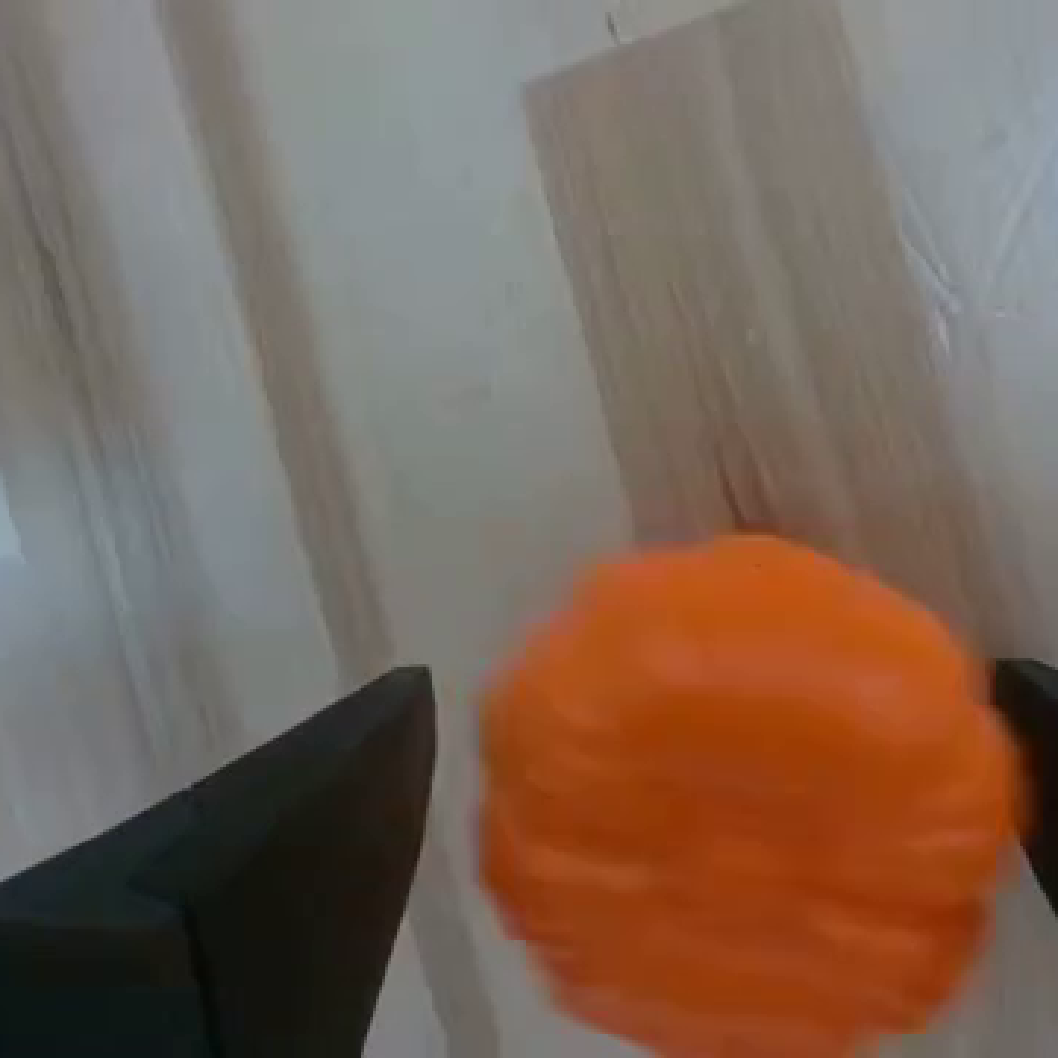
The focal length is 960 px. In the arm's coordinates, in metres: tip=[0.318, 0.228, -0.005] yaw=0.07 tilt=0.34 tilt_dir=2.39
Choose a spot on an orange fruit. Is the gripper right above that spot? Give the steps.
Orange fruit: pixel (745, 789)
Spot straight below the gripper: (717, 698)
Gap right in the picture ≈ 0.006 m
Gap up in the picture ≈ 0.000 m
Picture right, in the arm's axes = (cos(yaw), sin(yaw)) = (cos(0.07), sin(0.07)) = (0.998, 0.070)
Picture up, in the arm's axes = (-sin(yaw), cos(yaw)) = (-0.070, 0.998)
Move = gap right · picture right + gap up · picture up = 0.006 · (0.998, 0.070) + 0.000 · (-0.070, 0.998) = (0.006, 0.000) m
New position = tip + move = (0.318, 0.228) + (0.006, 0.000) = (0.324, 0.228) m
Length of the move = √(0.006² + 0.000²) = 0.006 m
Lined up (within 0.02 m)? 0.006 < 0.02, so yes
